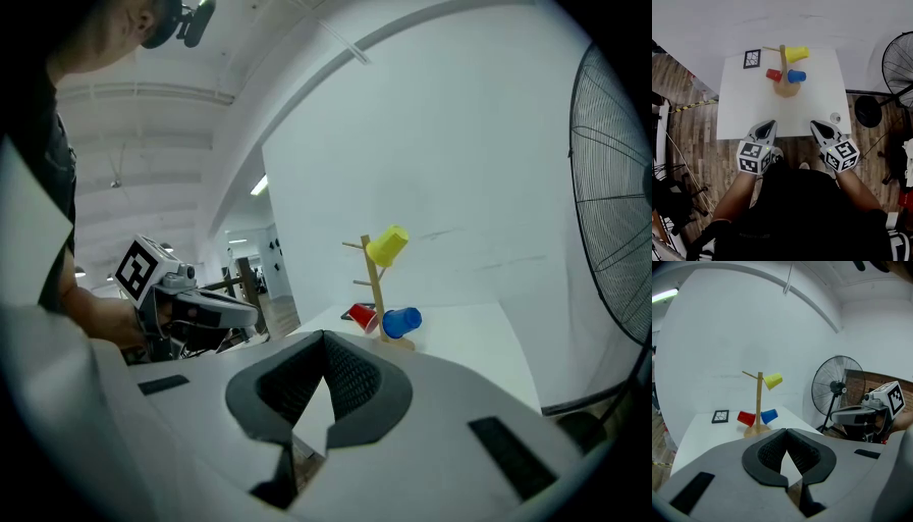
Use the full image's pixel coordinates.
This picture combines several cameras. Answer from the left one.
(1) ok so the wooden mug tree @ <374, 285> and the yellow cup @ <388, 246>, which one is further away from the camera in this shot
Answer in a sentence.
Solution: In terms of distance to the camera, between the wooden mug tree @ <374, 285> and the yellow cup @ <388, 246> the larger belongs to the wooden mug tree.
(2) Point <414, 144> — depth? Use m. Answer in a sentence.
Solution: Seen from the camera, point <414, 144> lies at a depth of 0.471 metres.
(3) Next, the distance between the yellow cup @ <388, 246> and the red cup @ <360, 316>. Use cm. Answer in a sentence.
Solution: Measured in 3D, the distance from the yellow cup @ <388, 246> to the red cup @ <360, 316> is 21.9 centimetres.
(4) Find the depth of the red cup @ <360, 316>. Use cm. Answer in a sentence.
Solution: Along the camera's viewing axis, the red cup @ <360, 316> is 40.8 centimetres out.
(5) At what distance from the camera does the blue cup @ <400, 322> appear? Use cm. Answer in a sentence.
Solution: Measured from the camera, the blue cup @ <400, 322> is 30.9 centimetres away.
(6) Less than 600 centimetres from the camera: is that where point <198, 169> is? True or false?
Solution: True
